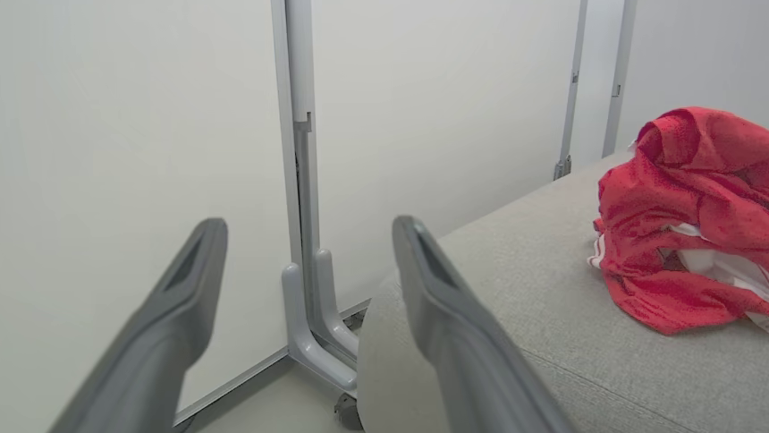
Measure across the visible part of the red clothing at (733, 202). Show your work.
Physical span ≈ 17.0 cm
Edges: (733, 114), (734, 318)
Apparent span = √((734 - 733)² + (318 - 114)²) = 204 px
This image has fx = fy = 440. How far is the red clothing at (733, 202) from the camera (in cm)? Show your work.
Distance = focal length × physical span / apparent span = 440 × 17.0 / 204 = 36.7 cm
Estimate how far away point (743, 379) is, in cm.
31.5
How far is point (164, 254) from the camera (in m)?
0.61
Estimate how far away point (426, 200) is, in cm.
101.9
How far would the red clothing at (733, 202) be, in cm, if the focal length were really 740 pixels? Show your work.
Distance = focal length × physical span / apparent span = 740 × 17.0 / 204 = 61.7 cm
